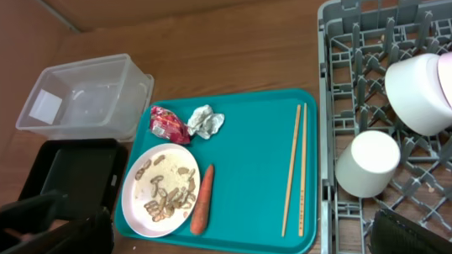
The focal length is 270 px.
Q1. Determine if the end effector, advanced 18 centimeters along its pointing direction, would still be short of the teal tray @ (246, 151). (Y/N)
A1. Y

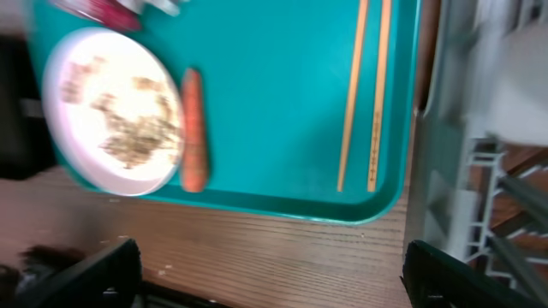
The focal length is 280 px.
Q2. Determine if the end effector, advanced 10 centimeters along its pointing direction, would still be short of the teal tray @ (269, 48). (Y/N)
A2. Y

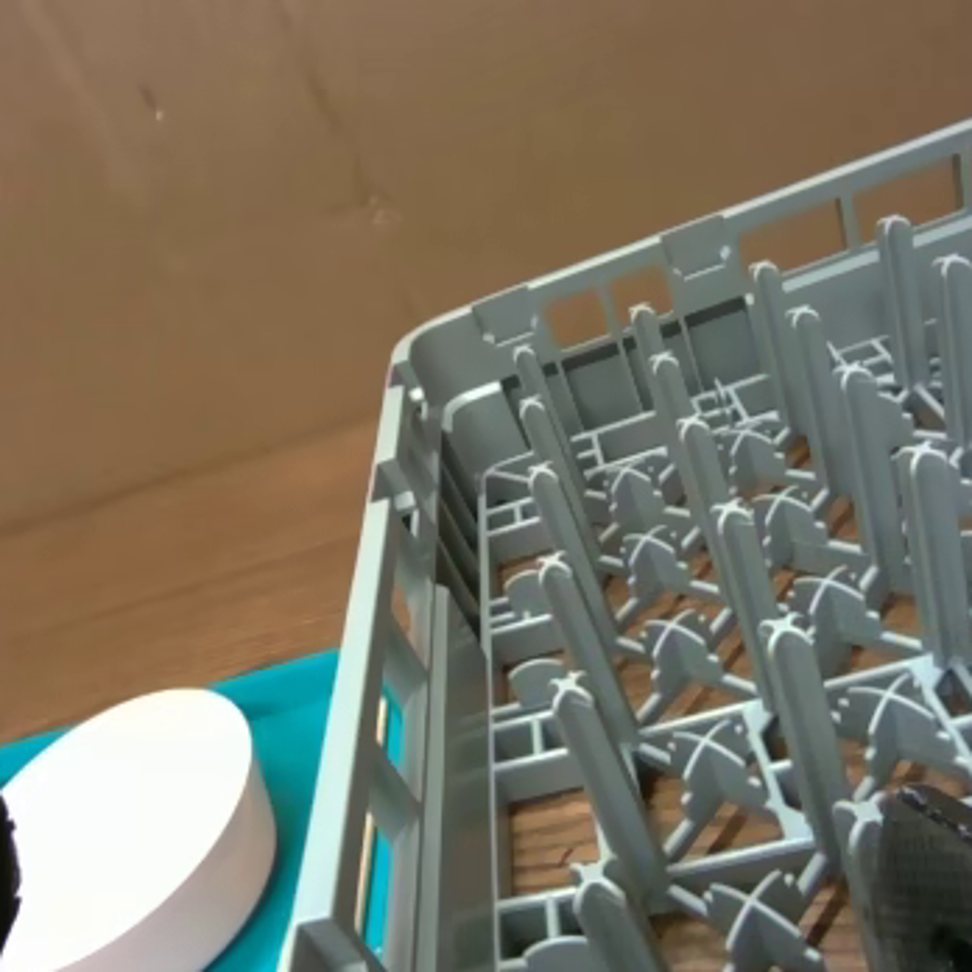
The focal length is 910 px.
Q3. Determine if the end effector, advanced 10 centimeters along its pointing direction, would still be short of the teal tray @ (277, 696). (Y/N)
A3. Y

